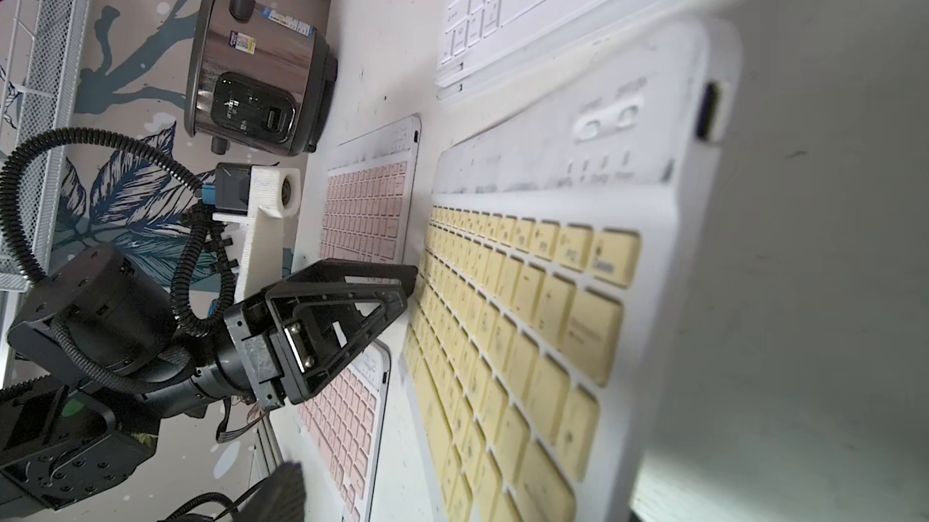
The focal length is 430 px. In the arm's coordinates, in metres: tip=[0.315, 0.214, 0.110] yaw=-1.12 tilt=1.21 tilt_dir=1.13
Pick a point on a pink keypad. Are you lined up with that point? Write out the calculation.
Pink keypad: pixel (364, 203)
Where the gripper would land if lowered vertically: (485, 479)
Gap right in the image ≈ -0.282 m
Gap up in the image ≈ 0.198 m
Image right, in the arm's axes = (cos(yaw), sin(yaw)) = (cos(-1.12), sin(-1.12)) = (0.436, -0.900)
Image up, in the arm's axes = (-sin(yaw), cos(yaw)) = (0.900, 0.436)
Move = gap right * image right + gap up * image up = -0.282 * (0.436, -0.900) + 0.198 * (0.900, 0.436) = (0.055, 0.340) m
Target = tip + move = (0.315, 0.214) + (0.055, 0.340) = (0.370, 0.554) m
Distance to move = sqrt(0.055^2 + 0.340^2) = 0.344 m
Lined up (within 0.02 m)? 0.344 >= 0.02, so no
